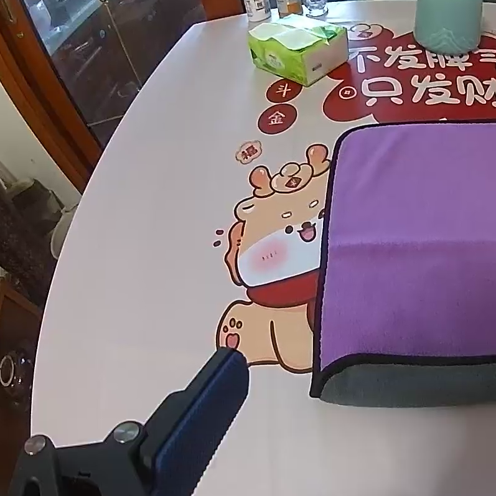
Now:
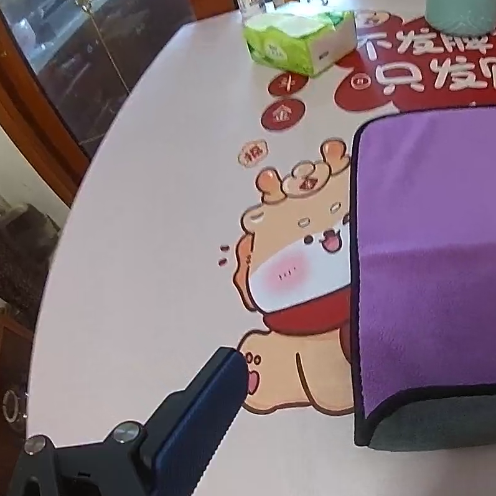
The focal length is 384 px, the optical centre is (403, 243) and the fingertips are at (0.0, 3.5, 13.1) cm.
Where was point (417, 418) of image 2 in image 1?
[360, 378]
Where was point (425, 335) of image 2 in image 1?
[376, 312]
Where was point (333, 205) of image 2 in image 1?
[312, 201]
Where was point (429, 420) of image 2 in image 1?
[369, 381]
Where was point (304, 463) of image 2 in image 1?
[269, 410]
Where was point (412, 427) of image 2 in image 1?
[356, 385]
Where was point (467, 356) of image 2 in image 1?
[409, 333]
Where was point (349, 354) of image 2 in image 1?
[312, 324]
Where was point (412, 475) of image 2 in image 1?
[356, 426]
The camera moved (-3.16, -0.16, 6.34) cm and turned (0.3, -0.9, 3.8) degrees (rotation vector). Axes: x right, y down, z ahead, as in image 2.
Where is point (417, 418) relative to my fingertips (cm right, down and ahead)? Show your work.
In image 1: (360, 378)
Lens distortion: too large to triangulate
Estimated depth ~ 23.3 cm
Right of the camera ~ 0.9 cm
Down from the camera ~ 11.5 cm
Offset = (right, down, depth) - fingertips = (0.9, 11.5, 23.3) - (0.0, 3.5, 13.1) = (0.9, 8.0, 10.2) cm
Is that point where the fingertips would close? no
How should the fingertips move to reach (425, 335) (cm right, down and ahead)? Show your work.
In image 1: (376, 312)
Lens distortion: small
Without the rotation = (376, 312) rotated by (-0.3, 0.9, -3.8) degrees = (387, 315)
Shift in x = 387 - 425 = -38 px
Pixels from centre = 387 - 403 = -16 px
Depth = (focal length * move right - pixels from centre * move ahead) / shift = (384 * (-3.16) - (-16) * 6.34) / (-38) = (-1213.44 - (-101.44)) / (-38) = -1112 / (-38) = 29.3 cm
Right of the camera = (x - centre x) * depth / focal length = (425 - 403) * 29.3 / 384 = 1.7 cm
Down from the camera = (y - centre y) * depth / focal length = (335 - 243) * 29.3 / 384 = 7.0 cm
Offset = (right, down, depth) - fingertips = (1.7, 7.0, 29.3) - (0.0, 3.5, 13.1) = (1.7, 3.5, 16.2) cm
Is that point where the fingertips would close? no
